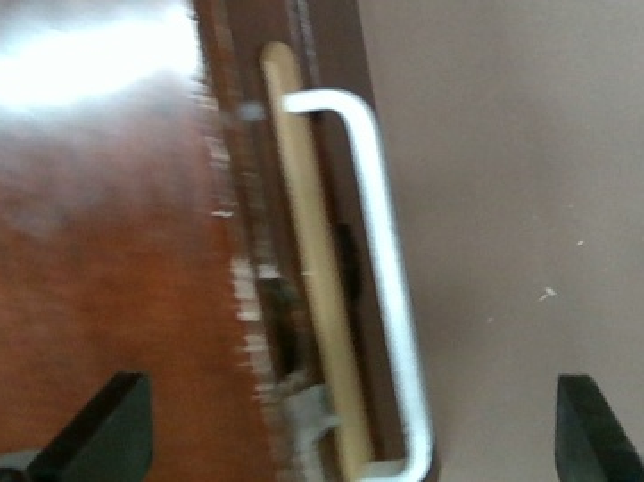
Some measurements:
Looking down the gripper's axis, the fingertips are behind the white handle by 10 centimeters.
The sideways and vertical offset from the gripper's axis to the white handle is 1 centimeter to the right and 8 centimeters down.
